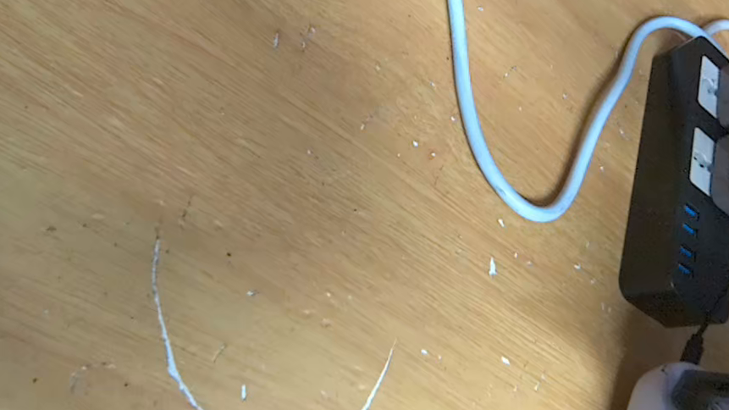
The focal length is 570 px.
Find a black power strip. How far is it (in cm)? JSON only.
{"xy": [678, 229], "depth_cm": 28.9}
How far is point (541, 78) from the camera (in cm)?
31.1
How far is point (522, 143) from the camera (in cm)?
29.1
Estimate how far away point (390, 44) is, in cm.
26.4
